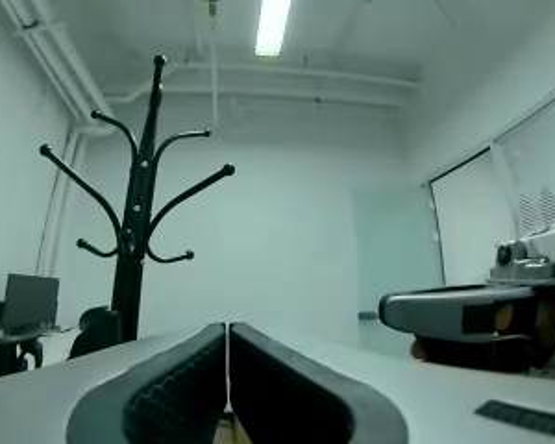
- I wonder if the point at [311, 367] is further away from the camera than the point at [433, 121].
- No
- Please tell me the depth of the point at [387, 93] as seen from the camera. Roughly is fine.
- Around 3.4 metres.
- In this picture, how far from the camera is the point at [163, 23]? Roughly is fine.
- It's 2.2 metres away.
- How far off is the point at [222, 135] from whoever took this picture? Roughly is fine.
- The point at [222, 135] sits about 3.0 metres away.
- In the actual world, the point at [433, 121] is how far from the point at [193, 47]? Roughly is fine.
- Looks like 2.8 metres.
